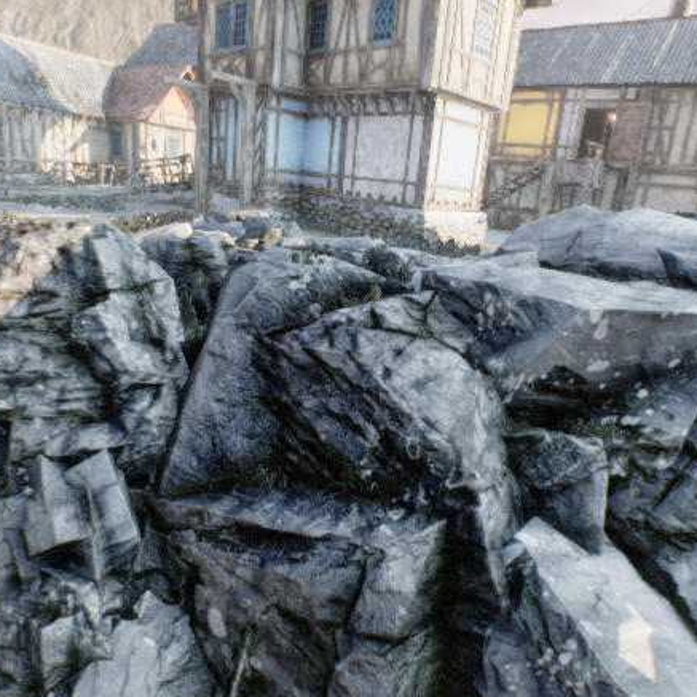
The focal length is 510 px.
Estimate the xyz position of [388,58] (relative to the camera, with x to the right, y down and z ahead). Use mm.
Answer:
(1032, -7492, 12448)

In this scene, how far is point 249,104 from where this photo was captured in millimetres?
14359

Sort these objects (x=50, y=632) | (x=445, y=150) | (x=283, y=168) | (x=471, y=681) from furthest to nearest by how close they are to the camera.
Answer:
(x=283, y=168) → (x=445, y=150) → (x=471, y=681) → (x=50, y=632)

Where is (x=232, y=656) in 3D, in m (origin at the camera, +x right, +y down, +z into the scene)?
(-1.69, 4.46, 8.00)

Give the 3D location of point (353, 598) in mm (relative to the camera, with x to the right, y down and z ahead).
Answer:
(77, 3340, 7258)

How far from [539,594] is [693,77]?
58.7 ft

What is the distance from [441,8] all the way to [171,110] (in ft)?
62.9

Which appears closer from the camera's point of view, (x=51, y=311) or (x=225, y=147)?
(x=51, y=311)

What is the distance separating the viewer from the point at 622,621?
7.57m

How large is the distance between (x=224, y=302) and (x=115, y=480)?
3.18 metres

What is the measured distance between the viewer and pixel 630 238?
10.4 metres

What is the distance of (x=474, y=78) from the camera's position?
1305 cm

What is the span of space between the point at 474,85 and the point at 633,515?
35.8 feet

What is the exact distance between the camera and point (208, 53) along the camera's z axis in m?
15.8

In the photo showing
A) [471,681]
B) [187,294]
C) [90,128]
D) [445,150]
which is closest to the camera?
[471,681]

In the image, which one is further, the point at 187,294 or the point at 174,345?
the point at 187,294

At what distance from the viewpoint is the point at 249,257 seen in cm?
1017

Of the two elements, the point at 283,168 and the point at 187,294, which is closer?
the point at 187,294

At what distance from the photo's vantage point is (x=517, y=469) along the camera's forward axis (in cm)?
857

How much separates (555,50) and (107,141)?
22.3 meters

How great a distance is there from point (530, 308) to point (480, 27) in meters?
8.87

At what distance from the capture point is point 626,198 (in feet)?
61.6

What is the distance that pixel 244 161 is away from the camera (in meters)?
14.9
